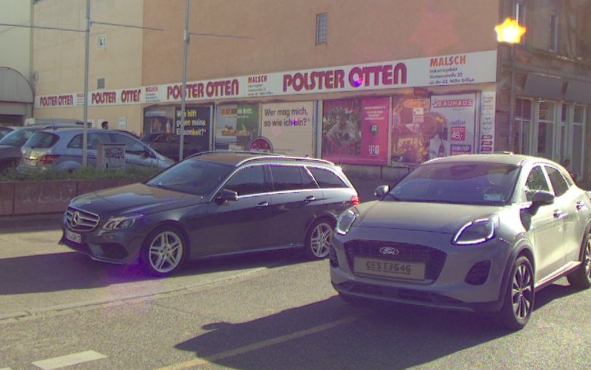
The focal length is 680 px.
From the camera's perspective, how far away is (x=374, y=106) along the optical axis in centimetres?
2696

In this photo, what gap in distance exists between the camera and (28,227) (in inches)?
426

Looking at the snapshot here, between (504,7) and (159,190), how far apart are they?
17.6 metres

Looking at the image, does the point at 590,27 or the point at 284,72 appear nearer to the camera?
the point at 590,27

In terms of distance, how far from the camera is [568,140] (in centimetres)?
2777

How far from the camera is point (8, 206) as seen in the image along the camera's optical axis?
11.2m

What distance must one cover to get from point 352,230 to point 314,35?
2386cm

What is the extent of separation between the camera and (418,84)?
2171 cm

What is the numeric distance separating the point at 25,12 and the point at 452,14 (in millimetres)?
44823

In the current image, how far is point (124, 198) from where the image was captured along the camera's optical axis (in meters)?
8.48

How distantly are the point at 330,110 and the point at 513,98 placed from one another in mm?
7651

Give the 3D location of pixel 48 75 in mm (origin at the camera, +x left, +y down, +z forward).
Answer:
(20404, -8672, 54105)

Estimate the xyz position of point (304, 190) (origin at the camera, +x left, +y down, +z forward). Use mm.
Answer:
(-116, 69, 10161)

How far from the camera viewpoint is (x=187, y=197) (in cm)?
876

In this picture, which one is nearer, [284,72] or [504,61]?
[504,61]

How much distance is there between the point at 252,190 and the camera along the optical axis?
31.0ft

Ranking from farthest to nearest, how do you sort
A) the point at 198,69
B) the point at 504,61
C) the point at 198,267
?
1. the point at 198,69
2. the point at 504,61
3. the point at 198,267

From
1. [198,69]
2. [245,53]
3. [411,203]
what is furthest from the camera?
[198,69]

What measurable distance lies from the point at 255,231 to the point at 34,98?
52.5m

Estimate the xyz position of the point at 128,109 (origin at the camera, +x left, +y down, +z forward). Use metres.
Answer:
(10.91, -4.69, 43.42)

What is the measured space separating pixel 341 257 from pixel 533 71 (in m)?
19.5

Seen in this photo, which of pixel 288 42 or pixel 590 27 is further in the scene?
pixel 288 42

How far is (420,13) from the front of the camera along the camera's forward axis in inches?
999
